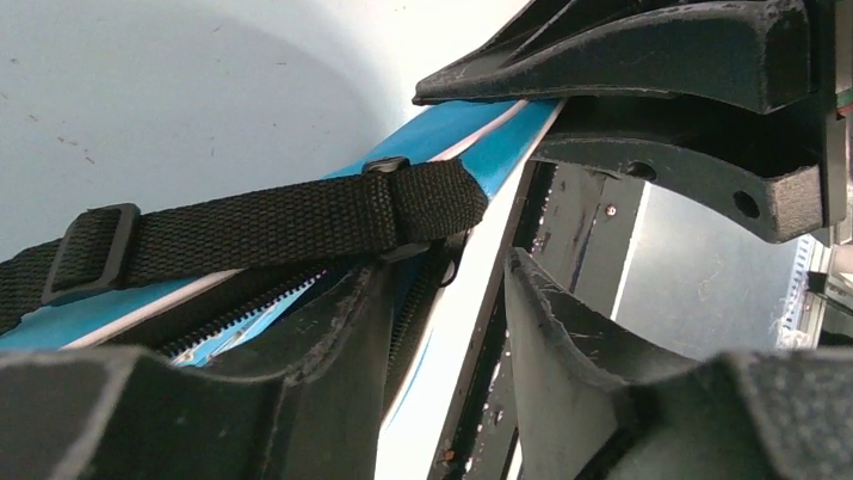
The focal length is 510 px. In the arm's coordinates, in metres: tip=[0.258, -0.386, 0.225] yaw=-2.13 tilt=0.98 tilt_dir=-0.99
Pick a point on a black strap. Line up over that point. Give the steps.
Black strap: pixel (375, 211)
Where the gripper would land: (448, 256)
Offset right in the image ≈ -0.030 m
Offset up in the image ≈ 0.016 m
Image right, in the arm's axes = (cos(yaw), sin(yaw)) = (cos(-2.13), sin(-2.13)) = (-0.531, -0.848)
Image up, in the arm's axes = (-sin(yaw), cos(yaw)) = (0.848, -0.531)
Move = offset right * image right + offset up * image up = -0.030 * (-0.531, -0.848) + 0.016 * (0.848, -0.531) = (0.029, 0.017) m
Goal = tip + move = (0.258, -0.386) + (0.029, 0.017) = (0.287, -0.369) m
Distance to move = sqrt(0.029^2 + 0.017^2) = 0.034 m
Lined up to begin with (within 0.02 m)? 0.034 >= 0.02, so no
